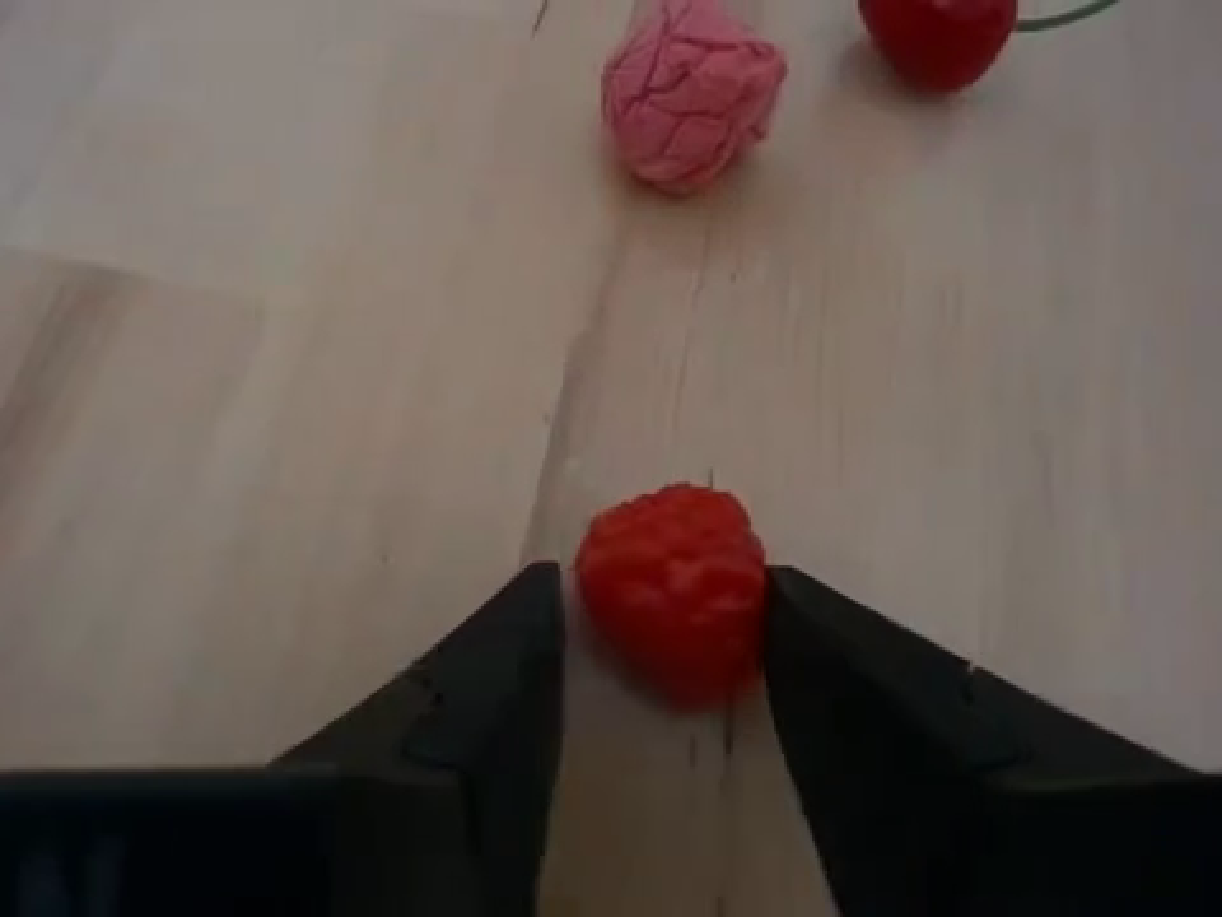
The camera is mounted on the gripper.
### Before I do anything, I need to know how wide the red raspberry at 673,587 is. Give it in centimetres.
2.3 cm

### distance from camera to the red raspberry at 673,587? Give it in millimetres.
100 mm

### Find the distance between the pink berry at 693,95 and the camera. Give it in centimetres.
12.4 cm

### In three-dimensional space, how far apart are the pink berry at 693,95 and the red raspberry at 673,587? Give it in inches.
2.9 in

